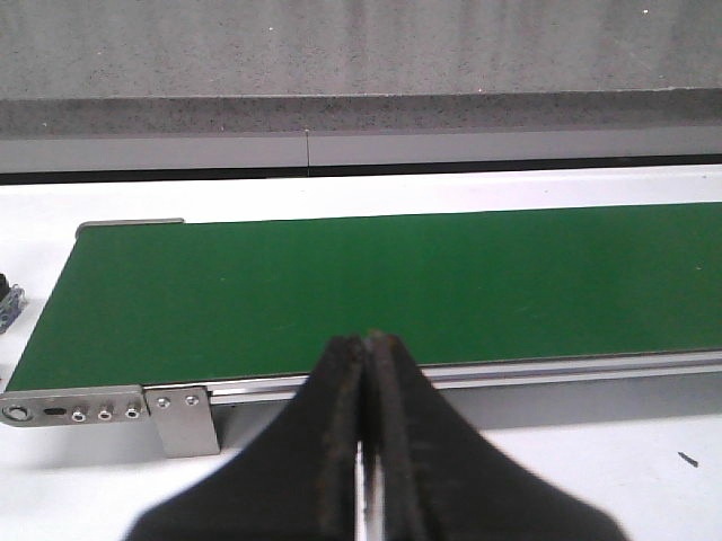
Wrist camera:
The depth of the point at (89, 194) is 56.9 centimetres.
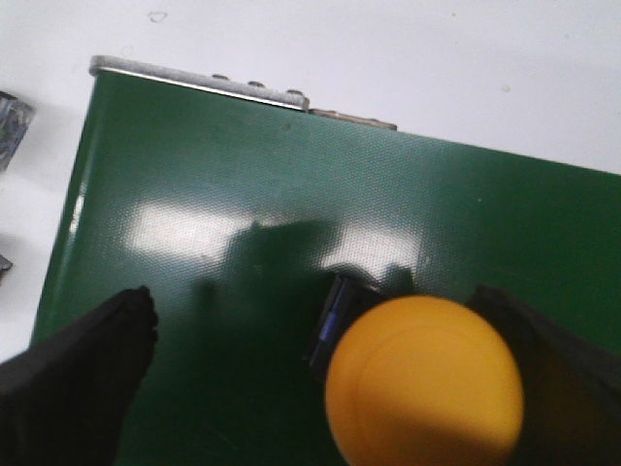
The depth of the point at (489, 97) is 24.5 centimetres.
